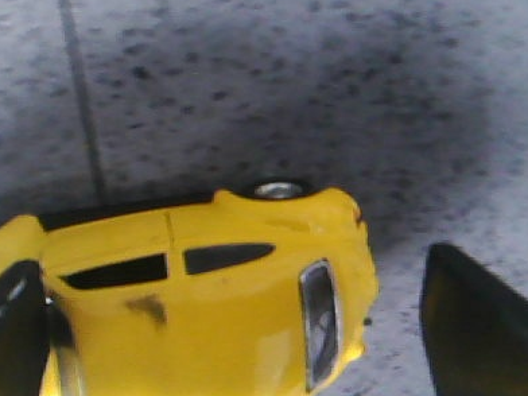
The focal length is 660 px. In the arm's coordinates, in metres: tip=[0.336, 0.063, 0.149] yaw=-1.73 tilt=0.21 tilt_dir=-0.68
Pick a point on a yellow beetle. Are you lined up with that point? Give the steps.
Yellow beetle: pixel (204, 317)
Spot straight below the gripper: (246, 305)
Error right in the image ≈ -0.007 m
Error up in the image ≈ 0.001 m
Image right, in the arm's axes = (cos(yaw), sin(yaw)) = (cos(-1.73), sin(-1.73)) = (-0.159, -0.987)
Image up, in the arm's axes = (-sin(yaw), cos(yaw)) = (0.987, -0.159)
Move = error right × image right + error up × image up = -0.007 × (-0.159, -0.987) + 0.001 × (0.987, -0.159) = (0.002, 0.007) m
Goal = tip + move = (0.336, 0.063) + (0.002, 0.007) = (0.338, 0.070) m
Length of the move = √(0.002² + 0.007²) = 0.007 m
Lined up (within 0.02 m)? 0.007 < 0.02, so yes
